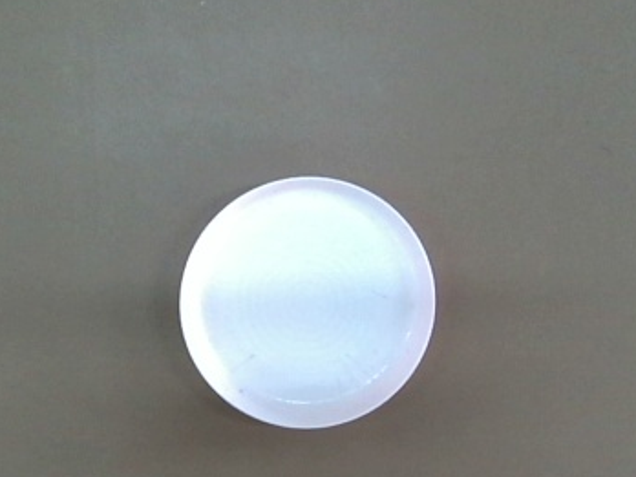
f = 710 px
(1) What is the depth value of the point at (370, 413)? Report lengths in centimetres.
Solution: 54.1 cm.
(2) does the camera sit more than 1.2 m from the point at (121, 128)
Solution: No.
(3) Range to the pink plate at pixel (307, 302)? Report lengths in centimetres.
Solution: 52.6 cm.
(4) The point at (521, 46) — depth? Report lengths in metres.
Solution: 0.529 m.
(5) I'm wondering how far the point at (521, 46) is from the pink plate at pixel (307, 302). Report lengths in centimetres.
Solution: 23.9 cm.
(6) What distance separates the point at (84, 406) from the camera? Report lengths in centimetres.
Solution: 52.0 cm.
